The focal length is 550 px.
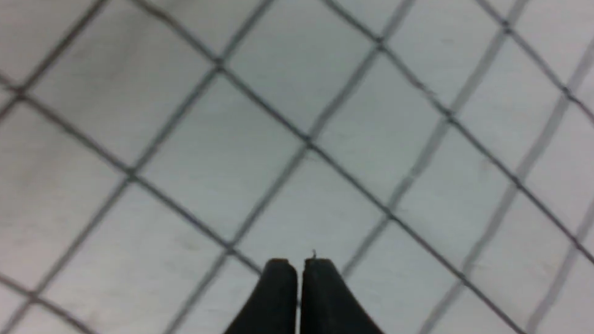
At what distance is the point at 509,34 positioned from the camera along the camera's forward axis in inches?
9.52

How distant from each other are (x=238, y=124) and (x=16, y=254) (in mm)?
81

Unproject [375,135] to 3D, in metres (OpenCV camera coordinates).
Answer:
(0.030, -0.012, 0.214)

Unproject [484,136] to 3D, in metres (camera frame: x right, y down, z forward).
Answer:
(0.079, -0.013, 0.234)

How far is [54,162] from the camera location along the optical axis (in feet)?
0.564

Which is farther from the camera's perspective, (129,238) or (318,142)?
(318,142)

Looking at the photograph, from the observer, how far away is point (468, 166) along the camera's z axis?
23.0 cm

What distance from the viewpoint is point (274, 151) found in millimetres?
199

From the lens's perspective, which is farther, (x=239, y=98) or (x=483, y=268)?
(x=483, y=268)

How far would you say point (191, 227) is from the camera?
0.614 feet

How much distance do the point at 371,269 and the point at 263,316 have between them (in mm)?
127

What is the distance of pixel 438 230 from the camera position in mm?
223

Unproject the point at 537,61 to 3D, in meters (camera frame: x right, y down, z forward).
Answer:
(0.106, -0.047, 0.247)

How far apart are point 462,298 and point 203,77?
135 millimetres

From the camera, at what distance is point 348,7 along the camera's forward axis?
212 mm

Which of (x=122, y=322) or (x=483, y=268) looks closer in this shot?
(x=122, y=322)

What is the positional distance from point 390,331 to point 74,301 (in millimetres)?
115

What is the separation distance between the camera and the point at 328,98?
0.208m

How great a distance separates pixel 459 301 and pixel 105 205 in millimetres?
143

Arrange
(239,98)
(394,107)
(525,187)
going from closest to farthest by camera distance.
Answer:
(239,98), (394,107), (525,187)

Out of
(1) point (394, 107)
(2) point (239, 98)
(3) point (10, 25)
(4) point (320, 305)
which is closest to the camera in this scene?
(4) point (320, 305)

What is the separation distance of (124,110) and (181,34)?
0.107 feet

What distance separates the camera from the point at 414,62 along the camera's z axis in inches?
8.76
